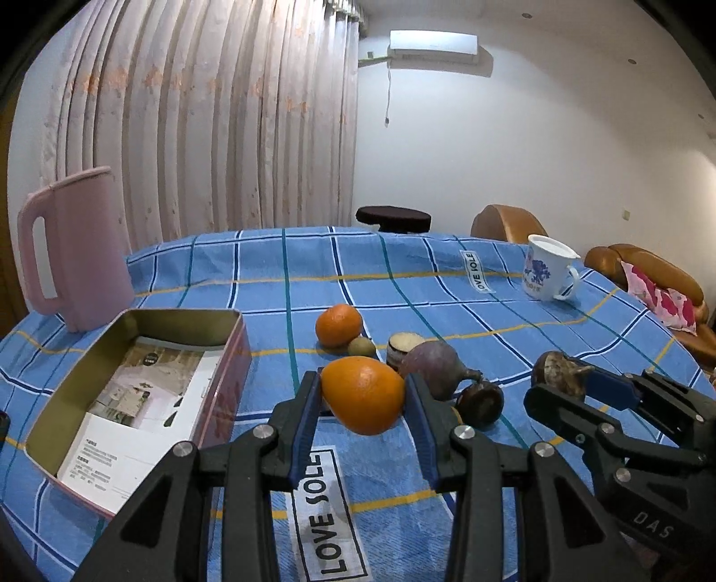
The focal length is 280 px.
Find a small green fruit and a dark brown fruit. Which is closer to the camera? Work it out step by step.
Small green fruit: pixel (360, 346), depth ≈ 24.3 cm
Dark brown fruit: pixel (481, 403), depth ≈ 17.5 cm
Comparison: 17.5 < 24.3
Answer: dark brown fruit
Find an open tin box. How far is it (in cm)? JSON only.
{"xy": [224, 354], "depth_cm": 17.5}
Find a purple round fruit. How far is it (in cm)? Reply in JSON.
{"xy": [432, 370], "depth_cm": 18.9}
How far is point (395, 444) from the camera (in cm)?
17.3
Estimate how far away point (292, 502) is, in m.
0.128
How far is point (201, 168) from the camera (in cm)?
96.5
